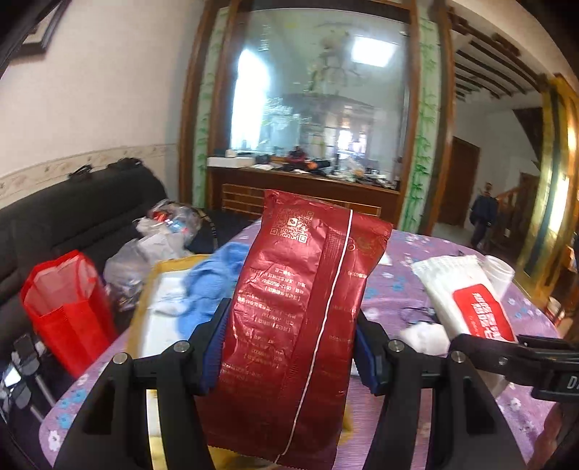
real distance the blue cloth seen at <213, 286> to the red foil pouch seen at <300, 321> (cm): 19.5
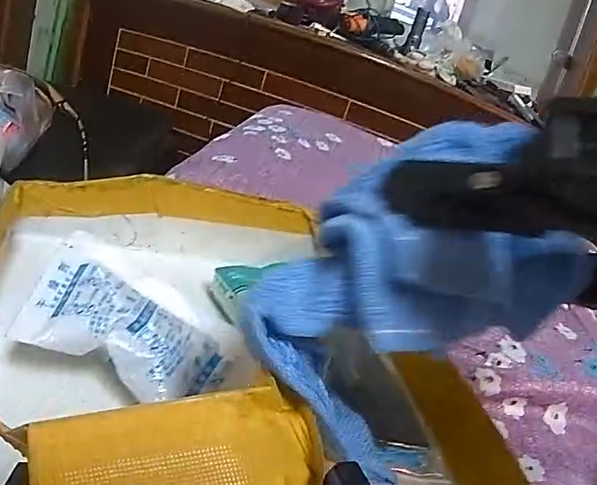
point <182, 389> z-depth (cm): 19.4
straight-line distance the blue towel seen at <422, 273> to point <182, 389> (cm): 10.1
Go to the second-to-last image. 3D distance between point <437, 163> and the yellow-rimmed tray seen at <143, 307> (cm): 156.9
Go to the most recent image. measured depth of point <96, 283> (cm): 20.7
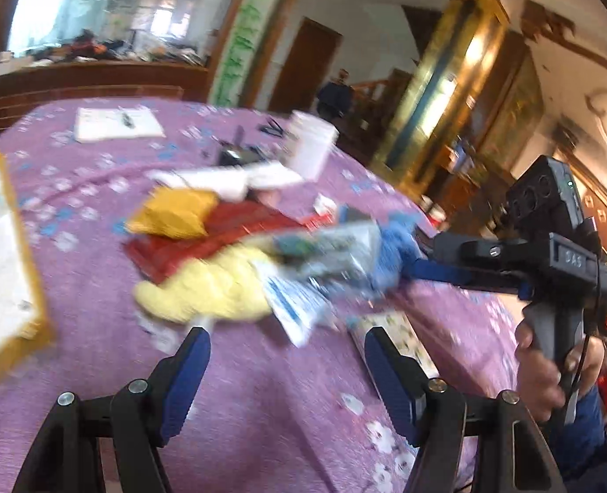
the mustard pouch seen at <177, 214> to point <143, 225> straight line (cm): 3.1
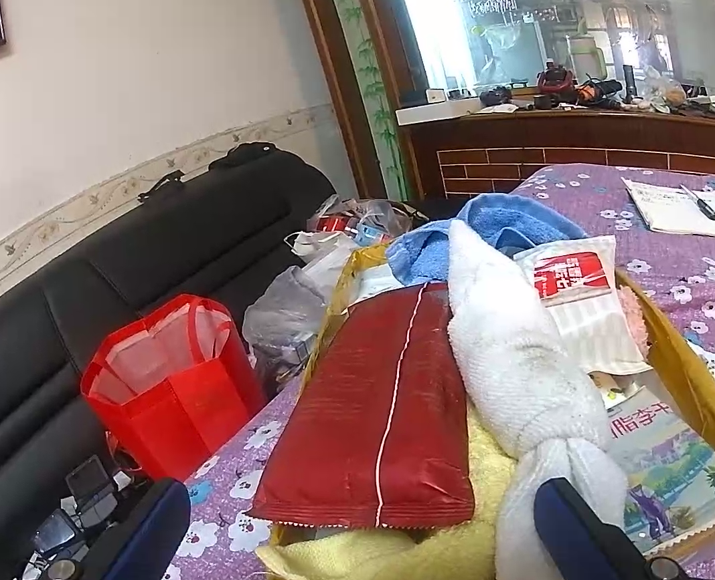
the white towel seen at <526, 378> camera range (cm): 12.8
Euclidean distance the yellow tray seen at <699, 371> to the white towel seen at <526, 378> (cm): 9.8
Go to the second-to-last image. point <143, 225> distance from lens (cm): 19.1
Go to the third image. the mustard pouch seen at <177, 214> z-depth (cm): 19.7
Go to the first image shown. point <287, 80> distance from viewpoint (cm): 119.0
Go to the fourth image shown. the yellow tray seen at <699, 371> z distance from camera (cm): 13.5
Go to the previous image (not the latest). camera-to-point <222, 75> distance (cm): 119.4
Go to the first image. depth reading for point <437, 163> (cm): 112.8
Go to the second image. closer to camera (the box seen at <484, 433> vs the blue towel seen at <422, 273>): blue towel
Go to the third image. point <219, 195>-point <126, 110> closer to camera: point <219, 195>
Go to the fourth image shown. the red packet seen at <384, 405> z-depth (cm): 15.3
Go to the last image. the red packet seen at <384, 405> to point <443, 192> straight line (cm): 139.9
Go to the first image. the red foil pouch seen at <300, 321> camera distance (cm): 9.4
